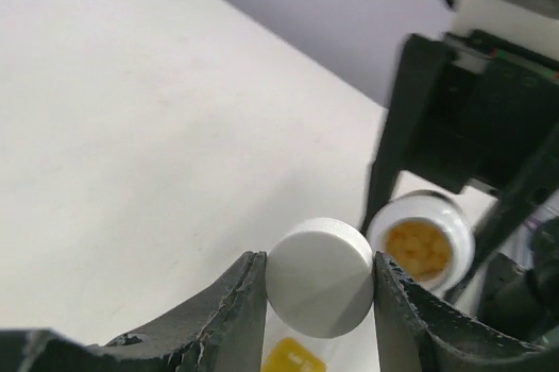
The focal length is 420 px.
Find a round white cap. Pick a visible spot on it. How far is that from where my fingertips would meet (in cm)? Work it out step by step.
Where the fingertips would meet: at (321, 262), depth ≈ 14.9 cm
Round white cap: at (319, 268), depth ≈ 13.7 cm
Forward = object depth - fingertip depth = 13.7 - 14.9 = -1.2 cm
Right of the fingertips ≈ -0.1 cm
Down from the fingertips ≈ 0.1 cm
Distance = √(forward² + right² + down²) = √((-1.2)² + (-0.1)² + 0.1²) = 1.2 cm
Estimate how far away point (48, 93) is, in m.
0.413
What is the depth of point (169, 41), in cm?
55.1
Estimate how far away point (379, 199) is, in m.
0.219
